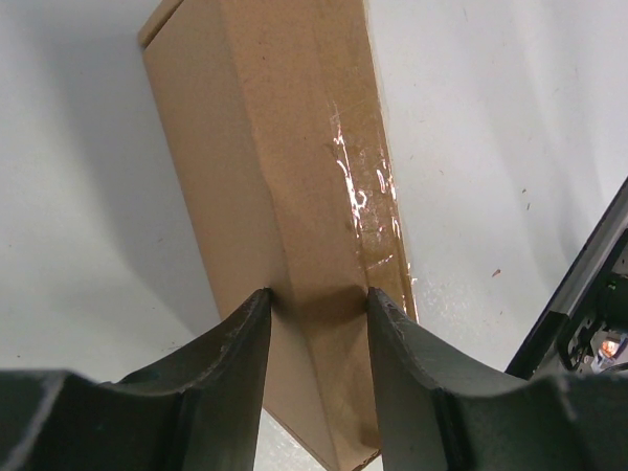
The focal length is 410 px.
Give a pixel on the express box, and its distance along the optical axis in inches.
(288, 142), 5 inches
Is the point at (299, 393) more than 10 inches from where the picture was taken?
no
